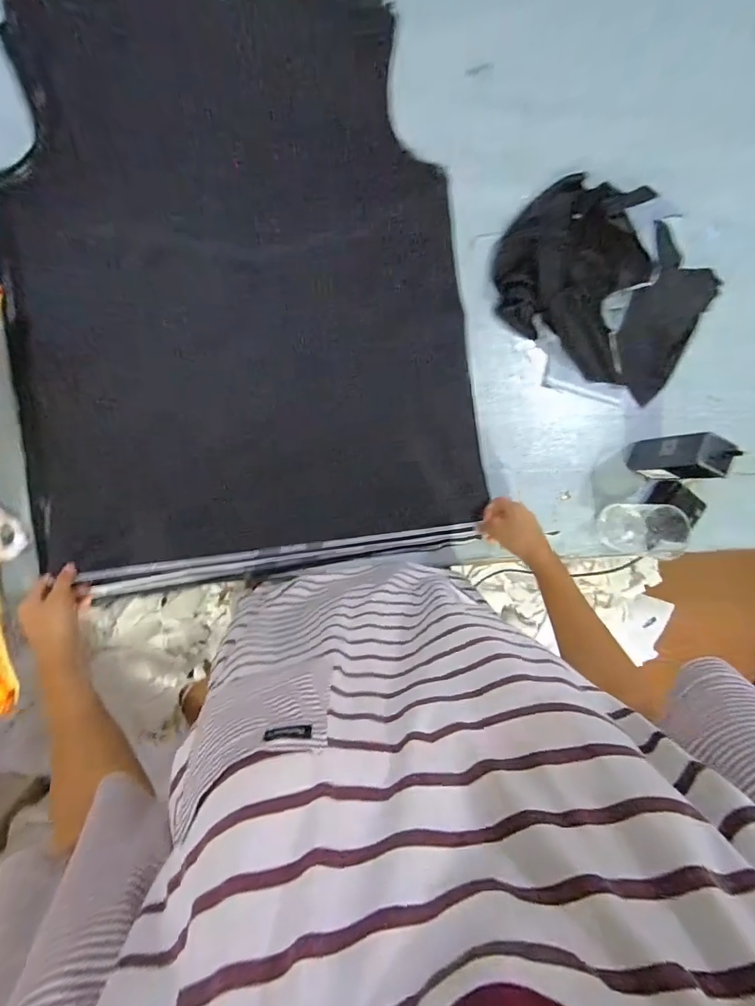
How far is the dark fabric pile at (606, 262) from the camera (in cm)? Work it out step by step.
Edges: (516, 216), (693, 334)
Real size ≈ 31.9 cm
Size in the image = √((693 - 516)² + (334 - 216)²) = 213 px
Focal length ≈ 430 px
Depth = focal length · real size / size in the image = 430 · 31.9 / 213 = 64.4 cm
